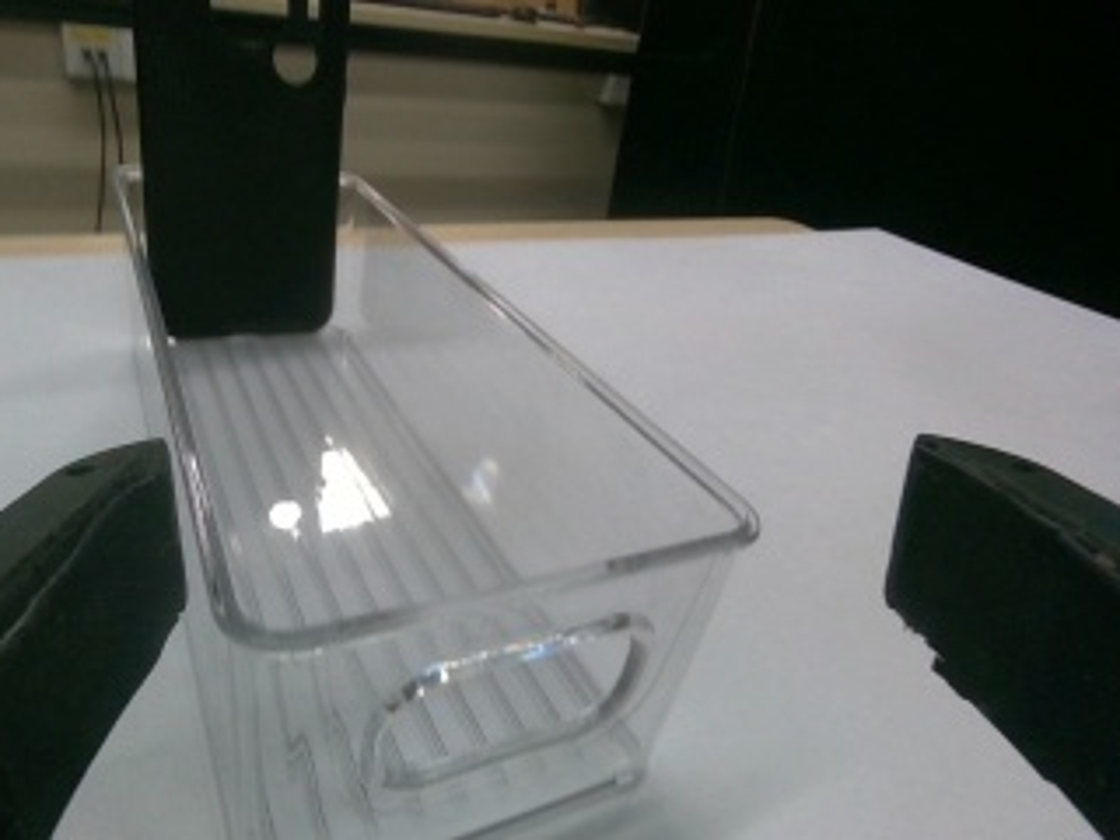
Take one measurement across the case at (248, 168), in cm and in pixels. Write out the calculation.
True size ≈ 7.5 cm
Opposite edges: (145, 168), (337, 168)
Size in pixels = 337 − 145 = 192 px
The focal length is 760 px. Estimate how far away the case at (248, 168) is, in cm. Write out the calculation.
Depth = focal length × true size ÷ size in pixels = 760 × 7.5 ÷ 192 = 29.7 cm
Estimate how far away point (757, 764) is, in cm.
18.5
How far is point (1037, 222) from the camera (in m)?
0.98
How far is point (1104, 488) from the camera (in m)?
0.33
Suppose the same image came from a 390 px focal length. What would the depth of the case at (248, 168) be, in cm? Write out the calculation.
Depth = focal length × true size ÷ size in pixels = 390 × 7.5 ÷ 192 = 15.2 cm
